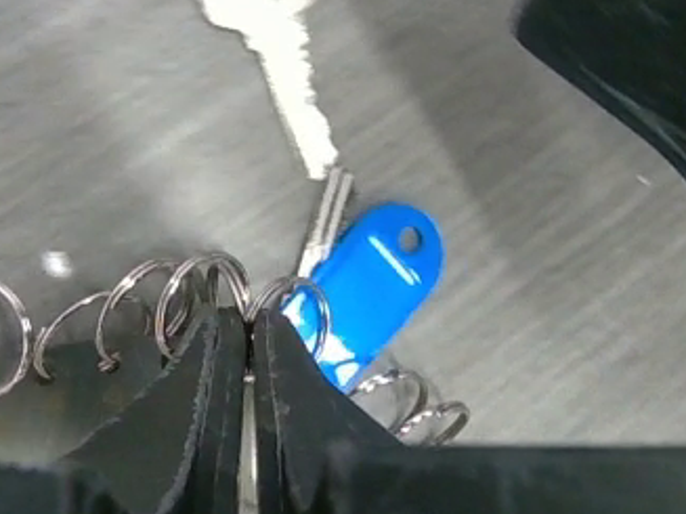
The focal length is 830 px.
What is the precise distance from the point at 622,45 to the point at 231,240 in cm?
8.1

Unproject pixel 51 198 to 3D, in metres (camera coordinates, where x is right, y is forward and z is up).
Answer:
(-0.054, 0.149, 0.011)

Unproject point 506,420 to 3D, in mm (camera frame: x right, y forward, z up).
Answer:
(36, 187, -36)

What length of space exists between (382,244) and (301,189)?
2.0 cm

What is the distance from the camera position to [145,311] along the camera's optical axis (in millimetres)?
156

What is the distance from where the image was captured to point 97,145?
151 millimetres

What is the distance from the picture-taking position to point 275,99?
6.46 inches

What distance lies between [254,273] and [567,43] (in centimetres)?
7.5

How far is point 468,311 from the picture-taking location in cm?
18.2

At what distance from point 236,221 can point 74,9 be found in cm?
5.1

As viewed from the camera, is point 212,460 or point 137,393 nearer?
point 212,460

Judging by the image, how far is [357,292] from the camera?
0.167m

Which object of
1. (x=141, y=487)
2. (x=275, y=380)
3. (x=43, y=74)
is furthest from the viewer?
(x=43, y=74)

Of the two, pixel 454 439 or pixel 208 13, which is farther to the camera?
pixel 454 439

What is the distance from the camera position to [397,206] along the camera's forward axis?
17.2cm

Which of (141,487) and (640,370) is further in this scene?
(640,370)

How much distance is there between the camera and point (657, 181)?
199mm

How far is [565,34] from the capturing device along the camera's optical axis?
4.62 inches

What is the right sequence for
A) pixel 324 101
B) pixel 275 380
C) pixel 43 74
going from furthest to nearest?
pixel 324 101, pixel 43 74, pixel 275 380

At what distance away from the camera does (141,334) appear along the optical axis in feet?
0.512

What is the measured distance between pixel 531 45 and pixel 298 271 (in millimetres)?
66

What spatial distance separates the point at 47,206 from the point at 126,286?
2.1 centimetres

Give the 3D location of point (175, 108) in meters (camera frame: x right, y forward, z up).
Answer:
(-0.033, 0.157, 0.029)
